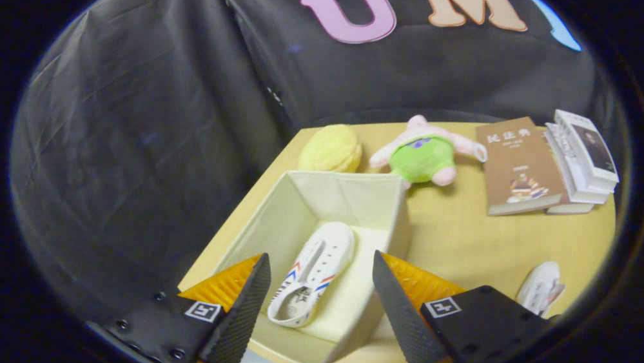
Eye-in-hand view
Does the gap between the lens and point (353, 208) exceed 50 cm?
No.
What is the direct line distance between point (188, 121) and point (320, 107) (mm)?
About 549 mm.
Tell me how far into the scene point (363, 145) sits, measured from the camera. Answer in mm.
About 616 mm.
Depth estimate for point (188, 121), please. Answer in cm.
About 60.4 cm.
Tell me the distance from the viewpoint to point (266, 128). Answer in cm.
About 85.7 cm.
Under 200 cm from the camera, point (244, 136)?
Yes.
